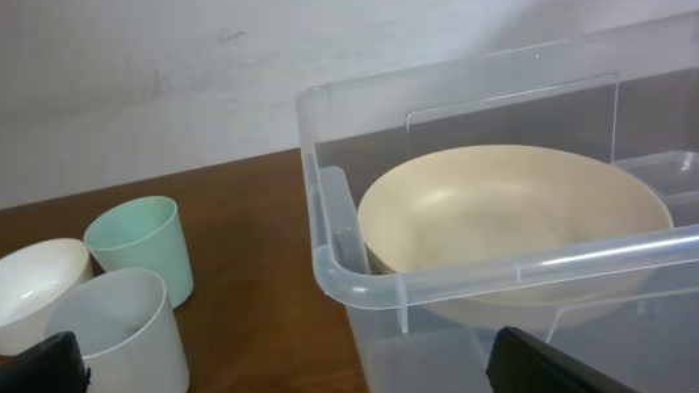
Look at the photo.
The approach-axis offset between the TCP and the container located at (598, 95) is 13 inches.
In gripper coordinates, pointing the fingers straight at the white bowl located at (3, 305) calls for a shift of 11 inches left and 7 inches down.
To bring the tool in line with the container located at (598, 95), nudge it right.
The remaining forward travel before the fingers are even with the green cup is 10 inches.
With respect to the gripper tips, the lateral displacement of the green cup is 6 inches left.
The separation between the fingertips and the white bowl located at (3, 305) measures 16 inches.
